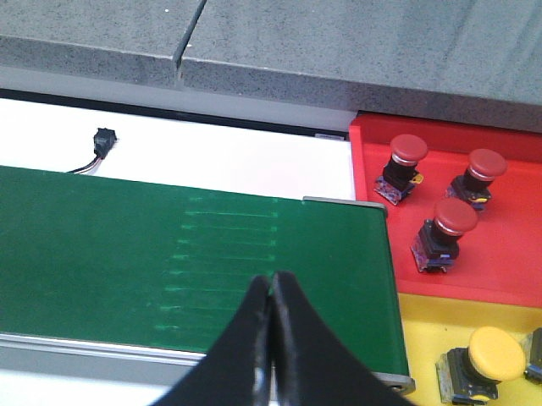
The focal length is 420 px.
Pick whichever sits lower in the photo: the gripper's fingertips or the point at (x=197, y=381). the point at (x=197, y=381)
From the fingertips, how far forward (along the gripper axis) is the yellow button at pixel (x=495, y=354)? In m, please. about 0.136m
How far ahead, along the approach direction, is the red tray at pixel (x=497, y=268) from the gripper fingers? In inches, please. about 11.0in
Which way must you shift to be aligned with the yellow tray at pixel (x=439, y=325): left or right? right
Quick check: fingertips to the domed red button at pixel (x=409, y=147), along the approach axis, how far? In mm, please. about 321mm
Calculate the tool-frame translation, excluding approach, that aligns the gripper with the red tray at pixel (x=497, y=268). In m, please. right by 0.228m and down by 0.151m
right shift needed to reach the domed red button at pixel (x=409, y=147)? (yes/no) yes
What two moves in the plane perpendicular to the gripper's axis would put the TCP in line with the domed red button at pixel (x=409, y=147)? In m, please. right by 0.139m and down by 0.036m
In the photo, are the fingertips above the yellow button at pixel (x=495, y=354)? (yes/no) yes
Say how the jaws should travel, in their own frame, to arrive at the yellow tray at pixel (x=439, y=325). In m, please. right by 0.150m, down by 0.176m and forward by 0.219m
